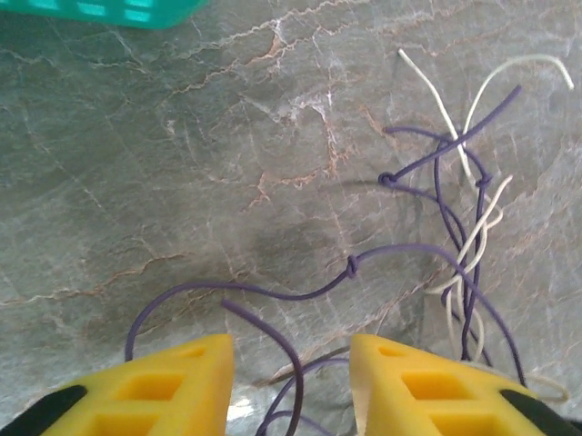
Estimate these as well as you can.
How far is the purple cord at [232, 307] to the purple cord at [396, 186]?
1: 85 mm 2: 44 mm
1
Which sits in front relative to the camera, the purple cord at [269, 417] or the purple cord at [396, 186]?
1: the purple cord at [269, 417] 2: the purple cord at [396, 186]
1
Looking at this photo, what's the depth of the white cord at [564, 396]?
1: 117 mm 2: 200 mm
2
